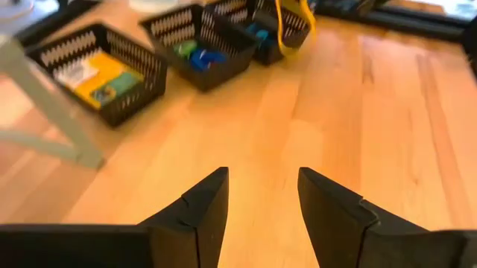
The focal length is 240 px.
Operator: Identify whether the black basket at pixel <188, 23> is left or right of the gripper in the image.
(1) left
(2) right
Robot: 1
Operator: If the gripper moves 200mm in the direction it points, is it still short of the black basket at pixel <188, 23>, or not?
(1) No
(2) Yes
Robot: 2
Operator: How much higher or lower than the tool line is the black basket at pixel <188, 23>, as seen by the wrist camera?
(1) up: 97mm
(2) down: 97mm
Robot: 1
